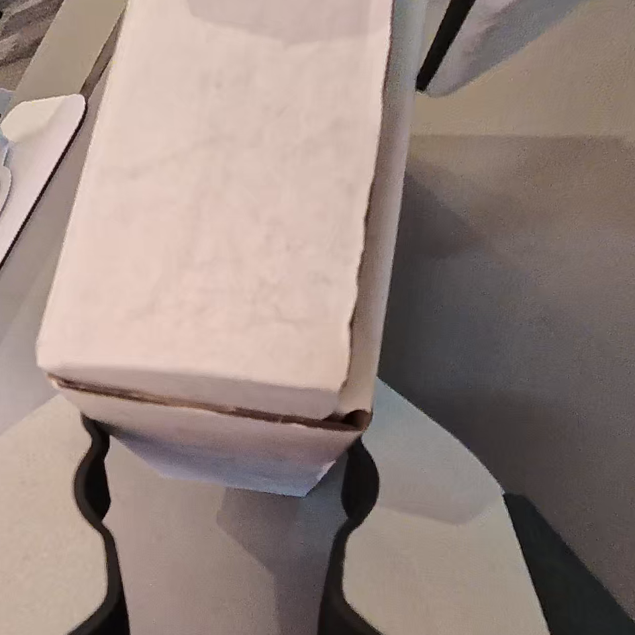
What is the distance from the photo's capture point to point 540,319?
173 mm

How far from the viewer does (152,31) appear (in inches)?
4.01

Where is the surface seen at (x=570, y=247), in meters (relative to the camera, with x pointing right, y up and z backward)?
(0.072, 0.017, -0.182)

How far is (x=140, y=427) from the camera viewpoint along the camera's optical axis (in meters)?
0.099

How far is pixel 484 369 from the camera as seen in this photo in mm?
173

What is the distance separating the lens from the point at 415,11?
0.373 ft

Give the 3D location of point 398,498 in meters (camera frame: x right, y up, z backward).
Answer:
(0.013, -0.030, -0.088)

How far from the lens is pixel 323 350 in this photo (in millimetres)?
75

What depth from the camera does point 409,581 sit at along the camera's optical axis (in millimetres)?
72

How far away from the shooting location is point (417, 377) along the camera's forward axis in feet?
0.596

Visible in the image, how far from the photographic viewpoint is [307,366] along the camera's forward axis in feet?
0.245

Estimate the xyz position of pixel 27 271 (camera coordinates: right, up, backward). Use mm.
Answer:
(-204, 31, -365)
